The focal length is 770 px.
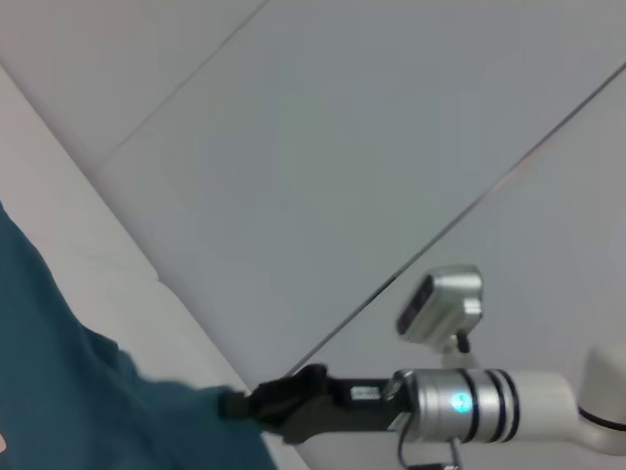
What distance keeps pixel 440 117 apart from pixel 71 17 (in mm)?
529

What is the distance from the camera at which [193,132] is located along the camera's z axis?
0.97 metres

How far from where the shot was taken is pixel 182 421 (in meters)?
0.59

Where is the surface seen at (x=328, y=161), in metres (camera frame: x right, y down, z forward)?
(0.018, -0.088, 0.920)

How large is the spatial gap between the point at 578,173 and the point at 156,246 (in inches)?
19.76

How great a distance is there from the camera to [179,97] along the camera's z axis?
3.234 ft

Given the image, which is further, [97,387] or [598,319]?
[598,319]

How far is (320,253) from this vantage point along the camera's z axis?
2.974ft

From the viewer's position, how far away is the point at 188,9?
3.277ft

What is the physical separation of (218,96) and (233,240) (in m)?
0.19

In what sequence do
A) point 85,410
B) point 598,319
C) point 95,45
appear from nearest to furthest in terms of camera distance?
point 85,410, point 598,319, point 95,45

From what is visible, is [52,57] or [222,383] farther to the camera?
[52,57]

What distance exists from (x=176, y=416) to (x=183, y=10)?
600 millimetres

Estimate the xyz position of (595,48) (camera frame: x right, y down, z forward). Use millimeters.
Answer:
(303, -201, 854)

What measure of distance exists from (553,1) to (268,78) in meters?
0.34

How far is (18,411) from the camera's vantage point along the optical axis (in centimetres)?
43.5

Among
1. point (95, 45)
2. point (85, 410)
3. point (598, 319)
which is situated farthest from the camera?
point (95, 45)

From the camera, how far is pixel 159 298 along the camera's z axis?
0.87 m

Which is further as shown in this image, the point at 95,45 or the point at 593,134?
the point at 95,45

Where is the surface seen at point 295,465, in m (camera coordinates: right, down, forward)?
(-0.019, 0.248, 0.826)

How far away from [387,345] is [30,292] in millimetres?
431

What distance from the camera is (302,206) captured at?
0.92m

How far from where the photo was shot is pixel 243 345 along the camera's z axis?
91.5cm
